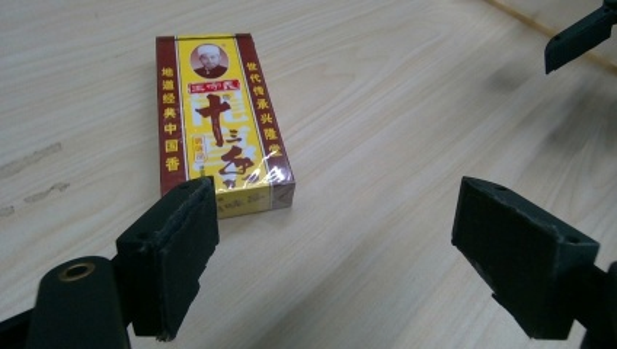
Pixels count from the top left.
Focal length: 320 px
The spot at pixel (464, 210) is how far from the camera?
88 millimeters.
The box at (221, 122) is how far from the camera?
160 millimeters.
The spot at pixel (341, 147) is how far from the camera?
196 millimeters.
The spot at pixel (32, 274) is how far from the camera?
136 millimeters.
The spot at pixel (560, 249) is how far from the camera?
62 millimeters.
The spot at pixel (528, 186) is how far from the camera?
198 millimeters.
